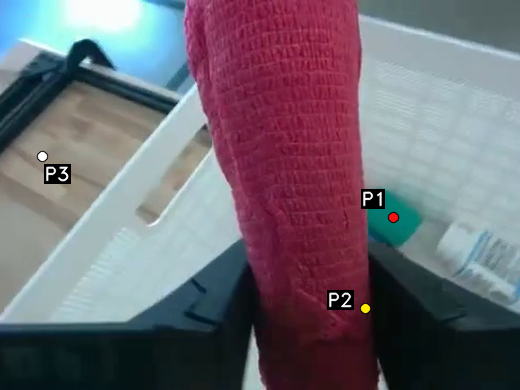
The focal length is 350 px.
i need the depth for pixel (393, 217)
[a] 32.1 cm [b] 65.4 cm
[a] 32.1 cm
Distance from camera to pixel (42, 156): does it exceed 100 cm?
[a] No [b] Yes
[a] No
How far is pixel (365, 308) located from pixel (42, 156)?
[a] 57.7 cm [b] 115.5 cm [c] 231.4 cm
[a] 57.7 cm
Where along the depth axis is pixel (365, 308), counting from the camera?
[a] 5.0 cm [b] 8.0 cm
[b] 8.0 cm
